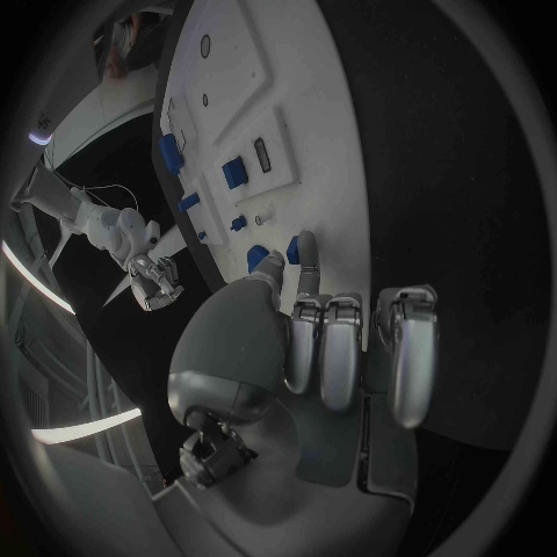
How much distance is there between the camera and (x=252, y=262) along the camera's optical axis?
216 mm

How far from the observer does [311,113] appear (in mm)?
80

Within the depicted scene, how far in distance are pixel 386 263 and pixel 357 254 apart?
2.5 centimetres

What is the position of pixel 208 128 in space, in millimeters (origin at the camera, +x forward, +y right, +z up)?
(139, -85, 140)

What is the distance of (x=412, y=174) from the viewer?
6.6 centimetres

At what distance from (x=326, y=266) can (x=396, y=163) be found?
0.304 feet

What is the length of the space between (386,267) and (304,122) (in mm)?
106

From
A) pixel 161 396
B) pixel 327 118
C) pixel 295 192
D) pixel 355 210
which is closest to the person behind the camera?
pixel 327 118

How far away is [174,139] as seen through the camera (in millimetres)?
209

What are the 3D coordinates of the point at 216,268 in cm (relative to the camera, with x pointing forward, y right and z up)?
(43.2, -18.9, 2.6)

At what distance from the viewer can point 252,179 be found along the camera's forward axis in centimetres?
14.1

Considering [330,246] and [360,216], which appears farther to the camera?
[330,246]

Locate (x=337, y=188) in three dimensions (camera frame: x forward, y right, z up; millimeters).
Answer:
(99, 38, 51)

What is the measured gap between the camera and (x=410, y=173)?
0.217 ft

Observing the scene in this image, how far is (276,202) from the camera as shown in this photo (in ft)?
0.484

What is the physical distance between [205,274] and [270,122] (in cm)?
58.0

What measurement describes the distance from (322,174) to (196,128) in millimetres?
197

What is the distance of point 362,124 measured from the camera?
0.069 metres

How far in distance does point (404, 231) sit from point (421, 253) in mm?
18

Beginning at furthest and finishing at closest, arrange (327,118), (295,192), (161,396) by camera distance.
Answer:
(161,396) → (295,192) → (327,118)

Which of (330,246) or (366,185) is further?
(330,246)

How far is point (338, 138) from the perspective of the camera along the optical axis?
79 mm
